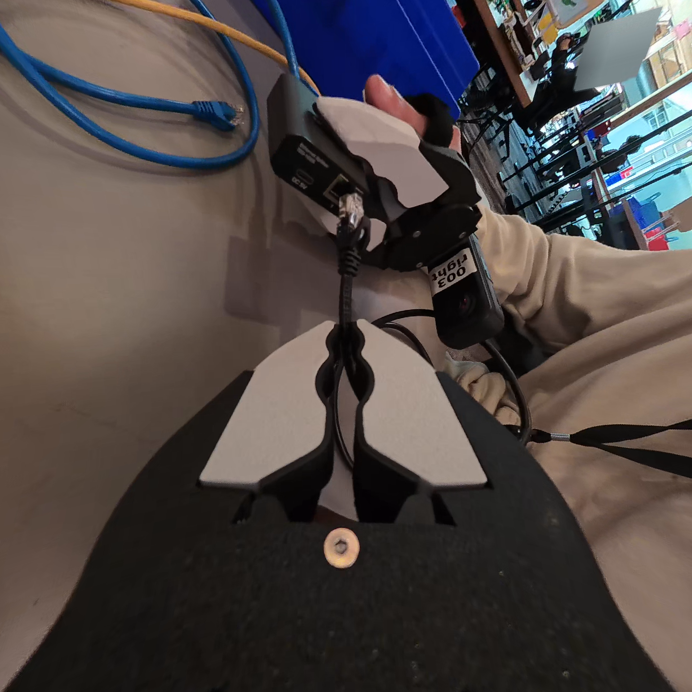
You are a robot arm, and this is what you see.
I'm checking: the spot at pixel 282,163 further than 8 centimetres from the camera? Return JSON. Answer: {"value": true}
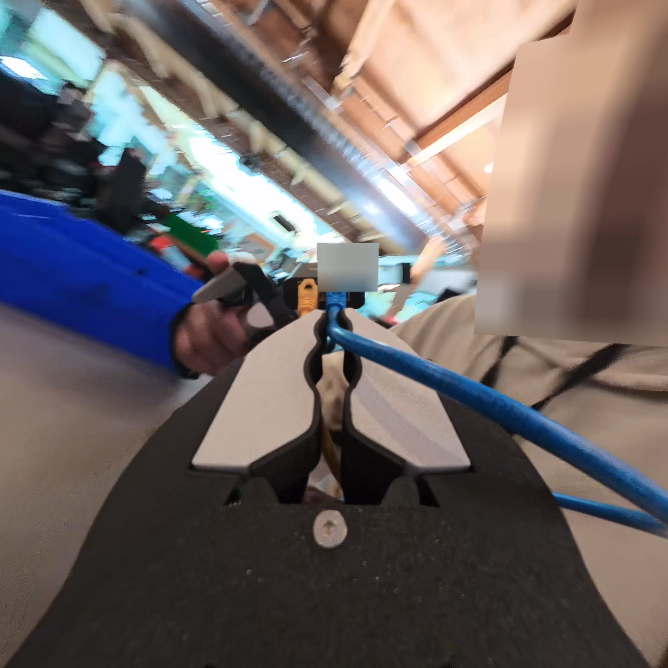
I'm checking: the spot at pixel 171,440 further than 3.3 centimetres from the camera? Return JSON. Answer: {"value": true}
